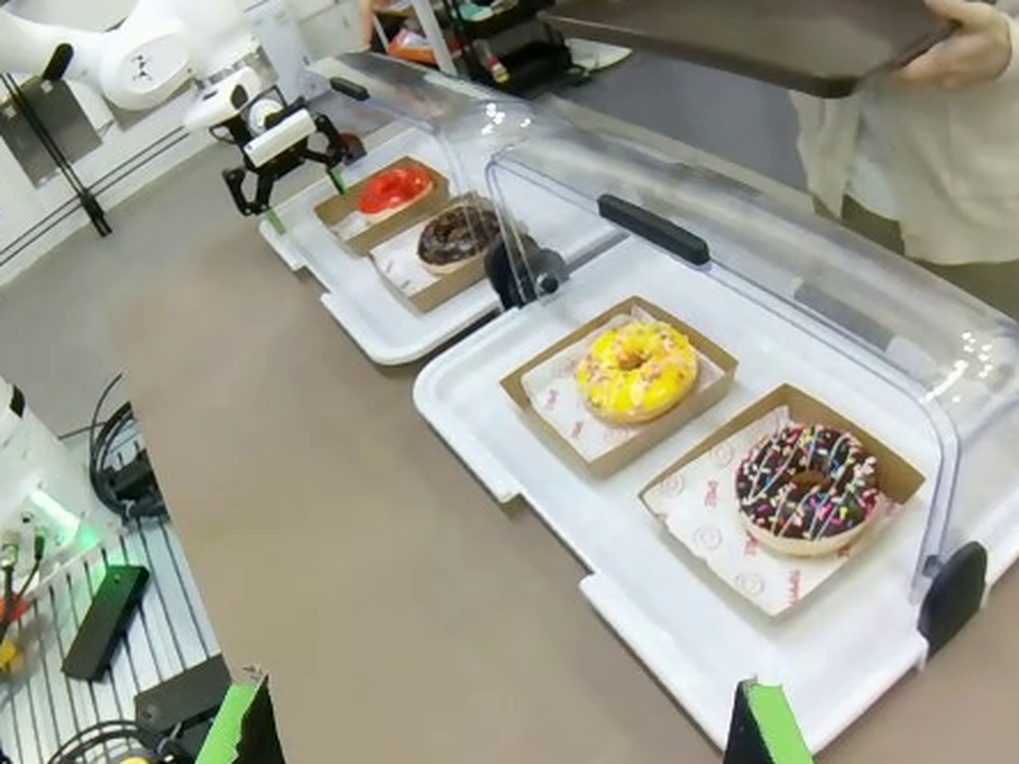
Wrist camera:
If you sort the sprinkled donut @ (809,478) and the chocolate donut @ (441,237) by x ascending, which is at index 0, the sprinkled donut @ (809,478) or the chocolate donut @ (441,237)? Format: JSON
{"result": "the chocolate donut"}
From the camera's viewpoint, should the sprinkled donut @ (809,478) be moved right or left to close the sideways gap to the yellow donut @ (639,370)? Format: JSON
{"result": "left"}
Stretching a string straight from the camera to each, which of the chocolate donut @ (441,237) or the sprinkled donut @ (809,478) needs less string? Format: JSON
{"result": "the sprinkled donut"}
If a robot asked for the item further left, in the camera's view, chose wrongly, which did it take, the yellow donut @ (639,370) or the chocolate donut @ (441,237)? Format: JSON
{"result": "the yellow donut"}
